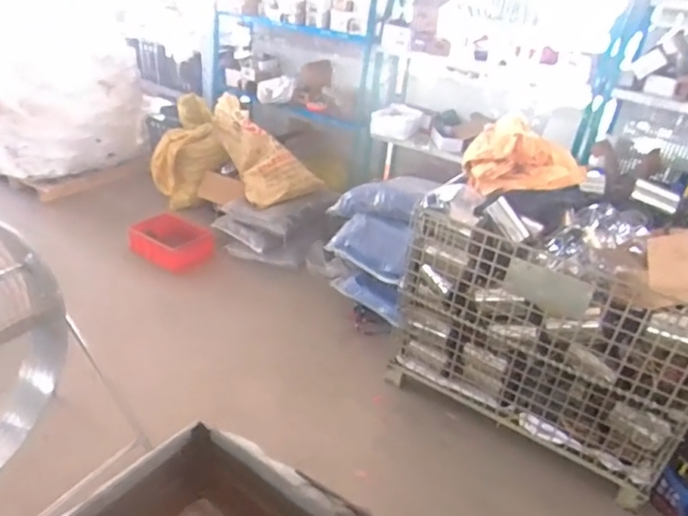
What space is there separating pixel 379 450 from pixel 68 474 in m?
1.015

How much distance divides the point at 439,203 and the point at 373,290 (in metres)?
0.737

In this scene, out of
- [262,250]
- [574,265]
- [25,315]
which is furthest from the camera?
[262,250]

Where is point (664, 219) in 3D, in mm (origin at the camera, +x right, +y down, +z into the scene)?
(1159, -141, 1892)

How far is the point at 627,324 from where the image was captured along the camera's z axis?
1.486 metres

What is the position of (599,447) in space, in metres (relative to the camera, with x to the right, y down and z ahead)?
(0.818, 0.605, 1.671)

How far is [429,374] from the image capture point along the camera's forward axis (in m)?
1.978

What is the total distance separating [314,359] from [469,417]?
2.024ft

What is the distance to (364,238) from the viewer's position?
235.0 cm

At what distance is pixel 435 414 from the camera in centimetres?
196.7

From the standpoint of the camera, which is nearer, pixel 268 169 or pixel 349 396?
pixel 349 396

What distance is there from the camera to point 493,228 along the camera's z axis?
1.753 m

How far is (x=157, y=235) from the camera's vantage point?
2530 mm

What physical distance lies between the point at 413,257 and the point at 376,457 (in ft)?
2.408

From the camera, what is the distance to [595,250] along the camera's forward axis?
4.936 ft

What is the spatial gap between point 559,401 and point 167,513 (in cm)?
127.6

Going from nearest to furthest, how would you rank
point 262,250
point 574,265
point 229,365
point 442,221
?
point 574,265, point 442,221, point 229,365, point 262,250

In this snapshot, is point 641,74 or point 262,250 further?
point 262,250

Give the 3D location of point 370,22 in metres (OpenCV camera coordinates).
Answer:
(0.134, -1.176, 2.610)

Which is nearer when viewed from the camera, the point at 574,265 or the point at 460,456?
the point at 574,265

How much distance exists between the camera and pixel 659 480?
1.620 m

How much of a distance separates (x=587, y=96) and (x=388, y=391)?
154.5cm

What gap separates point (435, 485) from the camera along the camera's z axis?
1790 mm
